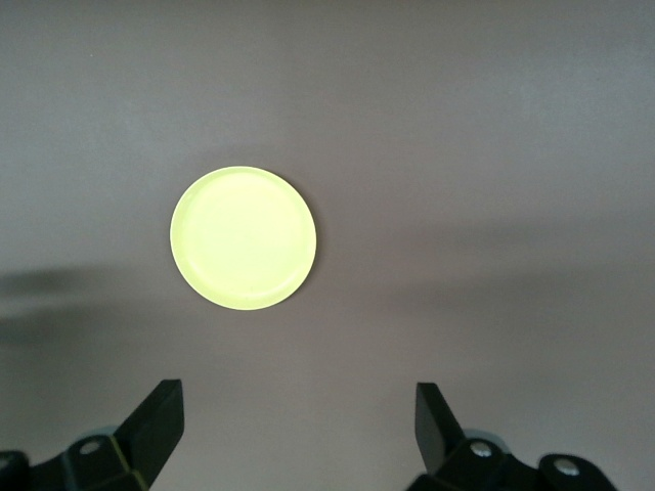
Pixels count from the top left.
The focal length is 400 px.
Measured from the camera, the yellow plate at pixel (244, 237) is 52 cm away.
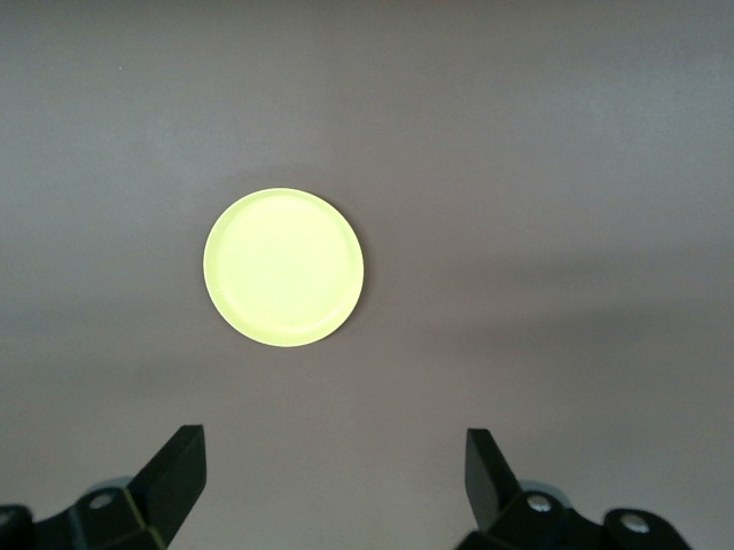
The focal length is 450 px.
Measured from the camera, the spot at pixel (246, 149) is 51 cm away.
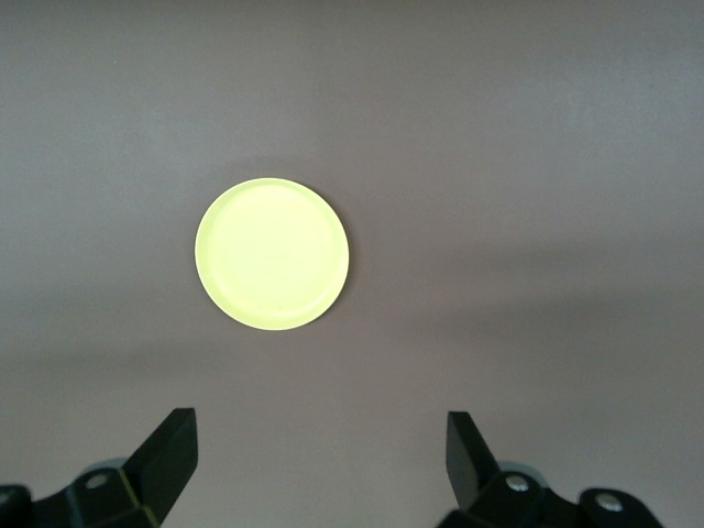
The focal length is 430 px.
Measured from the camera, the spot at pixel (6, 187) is 53 cm away.
